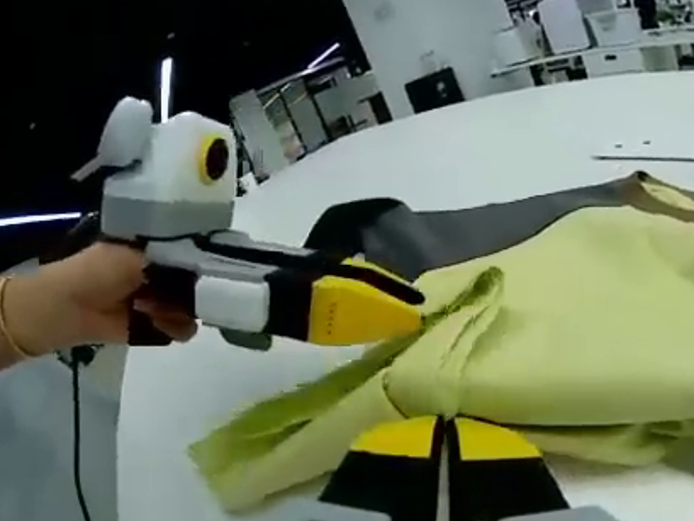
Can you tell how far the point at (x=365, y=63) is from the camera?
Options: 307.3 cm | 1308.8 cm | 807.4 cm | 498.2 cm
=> 307.3 cm
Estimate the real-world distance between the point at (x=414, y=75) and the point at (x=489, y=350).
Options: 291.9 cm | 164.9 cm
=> 291.9 cm
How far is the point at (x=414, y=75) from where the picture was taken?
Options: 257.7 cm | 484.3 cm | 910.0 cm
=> 257.7 cm
